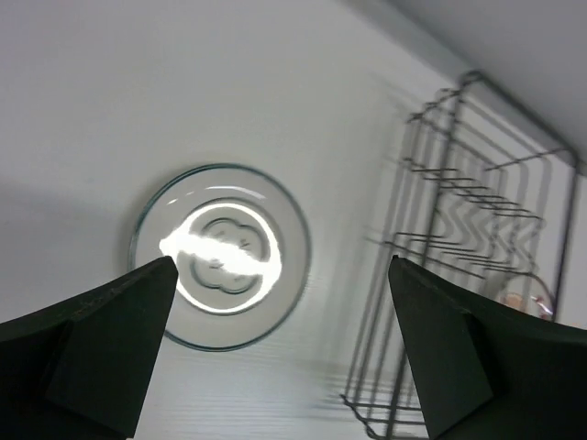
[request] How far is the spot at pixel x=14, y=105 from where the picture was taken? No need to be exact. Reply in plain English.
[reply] The spot at pixel x=14, y=105 sits 278 mm from the camera.
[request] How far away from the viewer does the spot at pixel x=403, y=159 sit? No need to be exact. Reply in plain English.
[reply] The distance between the camera and the spot at pixel x=403, y=159 comes out to 474 mm.
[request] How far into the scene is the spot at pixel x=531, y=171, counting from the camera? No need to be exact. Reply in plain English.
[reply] Looking through the camera, the spot at pixel x=531, y=171 is about 623 mm away.
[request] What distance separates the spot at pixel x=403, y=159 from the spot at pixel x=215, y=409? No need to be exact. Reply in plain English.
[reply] A straight line from the spot at pixel x=403, y=159 to the spot at pixel x=215, y=409 would be 367 mm long.
